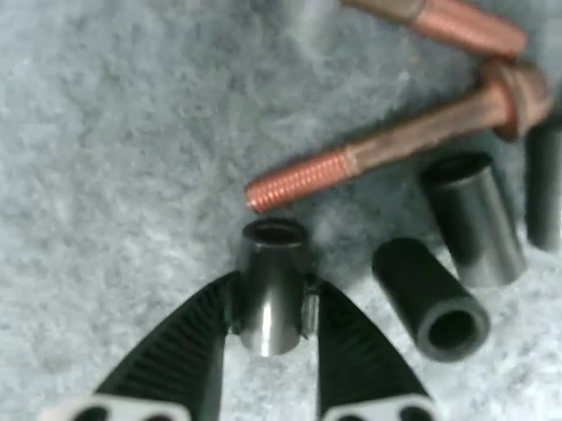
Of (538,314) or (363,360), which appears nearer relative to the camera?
(363,360)

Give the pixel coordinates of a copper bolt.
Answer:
[387, 154]

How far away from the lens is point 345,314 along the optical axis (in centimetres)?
10.6

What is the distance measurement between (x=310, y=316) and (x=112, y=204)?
2.86 inches

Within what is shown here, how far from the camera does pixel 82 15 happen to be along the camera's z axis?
0.355 feet

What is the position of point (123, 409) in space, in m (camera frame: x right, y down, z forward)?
(-0.030, 0.035, 0.071)

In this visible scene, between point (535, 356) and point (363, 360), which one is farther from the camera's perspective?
point (535, 356)

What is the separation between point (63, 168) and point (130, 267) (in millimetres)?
39

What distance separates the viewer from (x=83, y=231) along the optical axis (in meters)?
0.133

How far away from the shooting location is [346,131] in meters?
0.119

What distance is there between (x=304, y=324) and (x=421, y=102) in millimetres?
74

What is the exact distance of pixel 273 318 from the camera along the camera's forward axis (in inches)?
4.45

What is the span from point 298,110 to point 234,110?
0.061 ft

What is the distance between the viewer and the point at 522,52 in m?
0.107

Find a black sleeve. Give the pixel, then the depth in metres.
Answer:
[271, 272], 0.110 metres

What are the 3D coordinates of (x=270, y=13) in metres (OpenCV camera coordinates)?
(-0.006, -0.054, 0.108)

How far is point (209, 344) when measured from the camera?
97 millimetres

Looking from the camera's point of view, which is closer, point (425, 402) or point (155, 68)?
point (425, 402)

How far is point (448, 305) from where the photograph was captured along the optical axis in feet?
0.348
